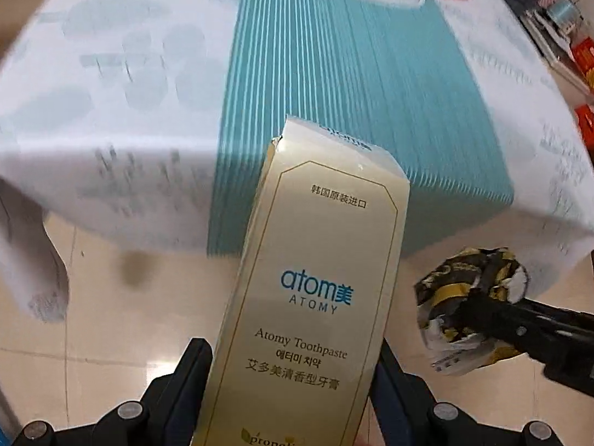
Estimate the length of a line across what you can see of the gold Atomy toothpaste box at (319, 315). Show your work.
Actual size: about 4.9 cm
Opposite edges: (233, 293), (383, 331)
Size in the image = sqrt((383 - 233)^2 + (331 - 293)^2) = 155 px
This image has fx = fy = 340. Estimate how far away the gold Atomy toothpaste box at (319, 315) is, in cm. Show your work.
Depth = focal length * actual size / size in the image = 340 * 4.9 / 155 = 10.7 cm
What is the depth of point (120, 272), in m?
0.767
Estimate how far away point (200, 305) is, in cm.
79.9
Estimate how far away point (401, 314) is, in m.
0.920
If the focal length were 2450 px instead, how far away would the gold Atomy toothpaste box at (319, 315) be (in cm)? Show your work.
Depth = focal length * actual size / size in the image = 2450 * 4.9 / 155 = 77.5 cm
